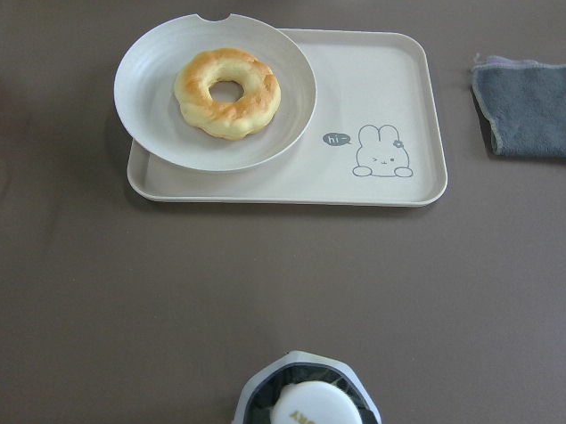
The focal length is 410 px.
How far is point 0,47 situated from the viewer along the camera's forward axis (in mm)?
467

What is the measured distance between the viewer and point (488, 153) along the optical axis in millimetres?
426

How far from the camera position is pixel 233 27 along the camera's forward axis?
0.457 meters

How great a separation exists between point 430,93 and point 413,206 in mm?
139

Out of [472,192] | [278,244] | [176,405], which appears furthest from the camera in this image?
[472,192]

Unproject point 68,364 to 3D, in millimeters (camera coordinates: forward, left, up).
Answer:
(329, 171, -122)

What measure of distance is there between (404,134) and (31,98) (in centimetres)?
39.4

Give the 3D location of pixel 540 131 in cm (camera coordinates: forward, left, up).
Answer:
(42.7, -26.6, 8.3)

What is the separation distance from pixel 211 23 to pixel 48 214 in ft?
0.858

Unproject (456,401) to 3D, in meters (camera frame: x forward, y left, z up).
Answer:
(0.326, -0.137, -0.150)

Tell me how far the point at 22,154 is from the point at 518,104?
51.3 cm

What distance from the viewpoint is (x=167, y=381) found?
1.069 feet

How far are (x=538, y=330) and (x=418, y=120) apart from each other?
0.749 ft

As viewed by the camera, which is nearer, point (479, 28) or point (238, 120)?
point (238, 120)

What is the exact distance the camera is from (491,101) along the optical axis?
44.5 cm

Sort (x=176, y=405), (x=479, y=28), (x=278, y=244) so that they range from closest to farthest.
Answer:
(x=176, y=405) < (x=278, y=244) < (x=479, y=28)

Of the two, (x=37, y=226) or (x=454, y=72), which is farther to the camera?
(x=454, y=72)

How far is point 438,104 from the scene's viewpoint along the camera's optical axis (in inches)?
17.76

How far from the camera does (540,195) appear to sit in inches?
16.01

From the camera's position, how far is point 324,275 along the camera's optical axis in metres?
0.366

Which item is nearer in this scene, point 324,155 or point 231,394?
point 231,394

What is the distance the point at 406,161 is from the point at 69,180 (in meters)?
0.330

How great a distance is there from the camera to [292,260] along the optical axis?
0.371m
